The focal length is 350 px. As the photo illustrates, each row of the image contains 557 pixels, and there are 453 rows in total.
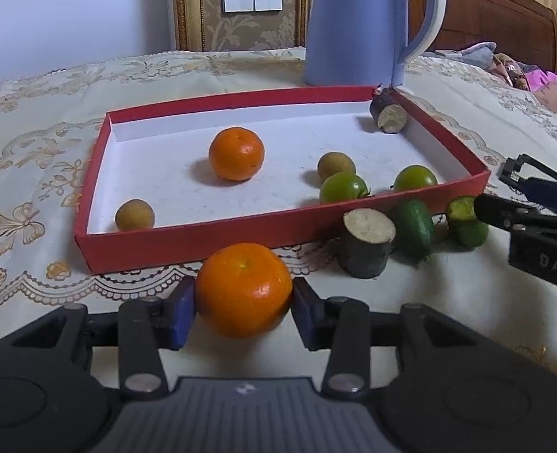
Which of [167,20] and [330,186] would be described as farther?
[167,20]

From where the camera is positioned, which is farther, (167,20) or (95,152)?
(167,20)

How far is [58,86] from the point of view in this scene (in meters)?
0.475

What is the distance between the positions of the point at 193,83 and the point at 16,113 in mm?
287

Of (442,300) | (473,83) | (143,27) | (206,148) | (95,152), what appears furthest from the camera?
(143,27)

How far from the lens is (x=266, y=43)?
90.5 centimetres

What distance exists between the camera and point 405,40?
0.403 meters

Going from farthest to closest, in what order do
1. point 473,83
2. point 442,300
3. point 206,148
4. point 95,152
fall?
point 473,83
point 206,148
point 95,152
point 442,300

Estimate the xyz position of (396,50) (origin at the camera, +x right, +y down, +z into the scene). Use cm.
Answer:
(16.8, -23.4, 41.1)

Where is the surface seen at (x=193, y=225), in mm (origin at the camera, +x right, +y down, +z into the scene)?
(-48, 0, 193)

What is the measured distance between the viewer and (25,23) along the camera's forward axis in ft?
2.337

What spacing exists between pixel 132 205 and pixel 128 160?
10.9 cm

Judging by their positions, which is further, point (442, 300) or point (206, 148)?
point (206, 148)

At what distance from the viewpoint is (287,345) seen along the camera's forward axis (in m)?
0.174

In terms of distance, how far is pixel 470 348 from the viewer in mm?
70

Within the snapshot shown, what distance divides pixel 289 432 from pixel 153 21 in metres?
1.163

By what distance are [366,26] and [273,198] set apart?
29.3 cm

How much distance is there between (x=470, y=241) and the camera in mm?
225

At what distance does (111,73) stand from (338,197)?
504 mm

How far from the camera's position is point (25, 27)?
71.7 cm

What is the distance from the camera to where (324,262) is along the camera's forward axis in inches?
8.66

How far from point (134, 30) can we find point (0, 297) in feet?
3.360

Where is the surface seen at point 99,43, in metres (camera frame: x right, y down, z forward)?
(-0.555, -0.569, 0.868)
